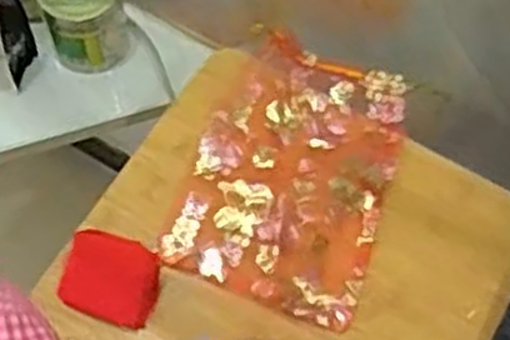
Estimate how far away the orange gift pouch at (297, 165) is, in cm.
69.4
